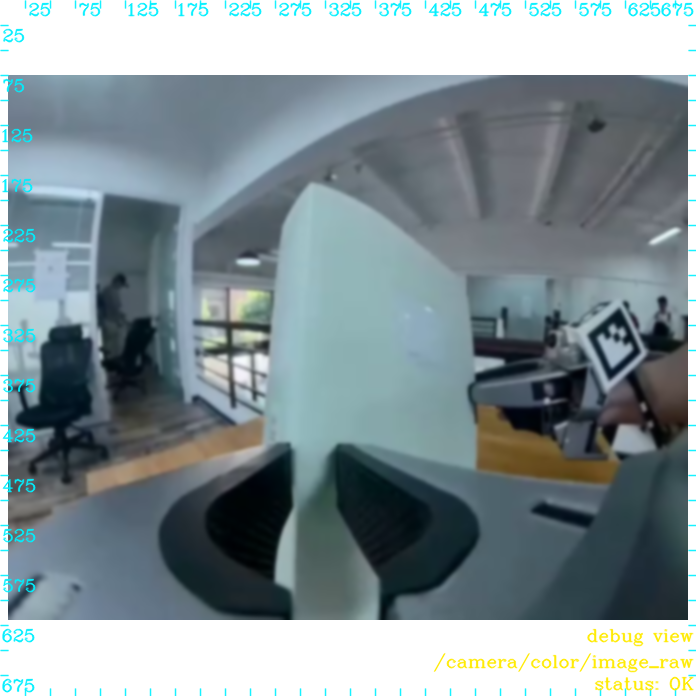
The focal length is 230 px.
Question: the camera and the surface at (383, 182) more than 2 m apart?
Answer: Yes.

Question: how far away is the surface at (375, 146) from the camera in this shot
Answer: 2.54 m.

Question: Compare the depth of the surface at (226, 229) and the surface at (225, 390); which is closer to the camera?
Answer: The surface at (225, 390).

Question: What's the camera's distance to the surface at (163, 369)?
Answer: 2.72 m.

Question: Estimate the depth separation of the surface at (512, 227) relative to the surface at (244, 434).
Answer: 4.37 m.

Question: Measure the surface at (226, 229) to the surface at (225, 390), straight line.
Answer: 4.44 m.

